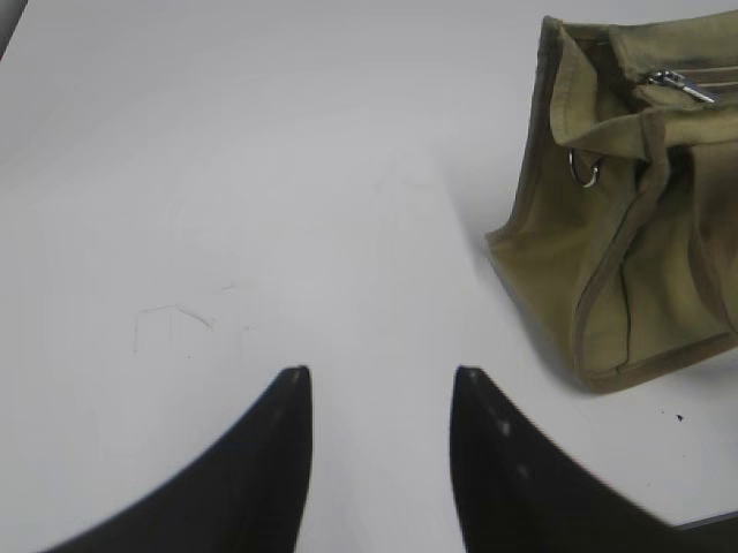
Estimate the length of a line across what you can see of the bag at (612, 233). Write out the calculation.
Real size ≈ 23.9 cm
Edges: (612, 25), (612, 389)
Apparent size = 389 − 25 = 364 px
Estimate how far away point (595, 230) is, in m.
0.36
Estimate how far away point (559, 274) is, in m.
0.41
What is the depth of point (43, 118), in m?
0.65
